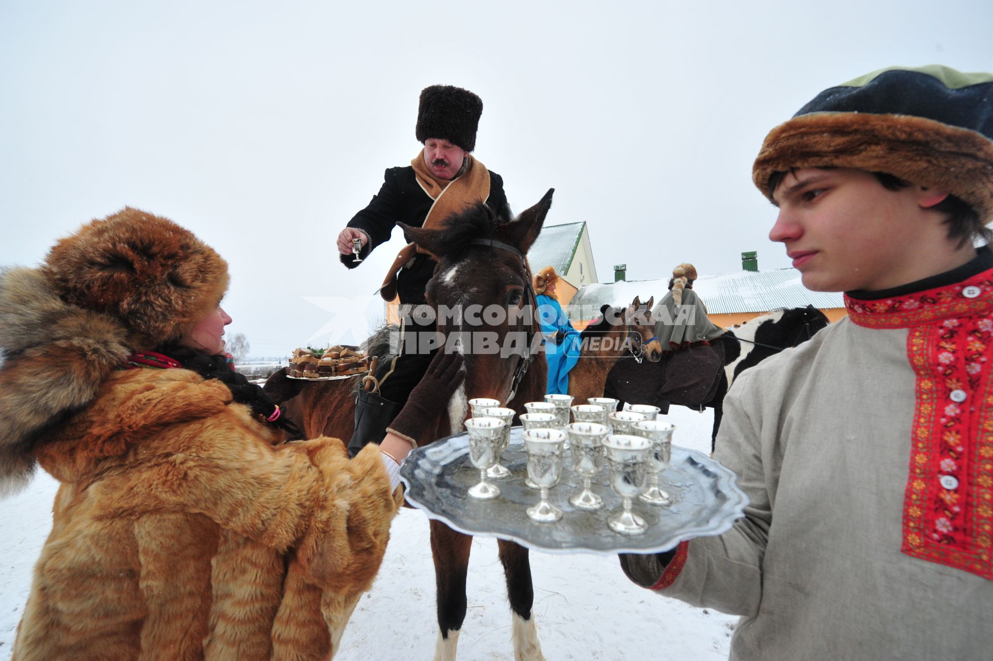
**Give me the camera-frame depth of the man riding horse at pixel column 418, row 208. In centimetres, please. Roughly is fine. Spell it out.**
One hundred fifty-seven centimetres.

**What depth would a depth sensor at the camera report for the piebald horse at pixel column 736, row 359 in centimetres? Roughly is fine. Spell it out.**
Three hundred thirty-six centimetres.

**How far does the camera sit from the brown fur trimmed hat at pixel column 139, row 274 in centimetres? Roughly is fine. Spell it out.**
Eighty centimetres.

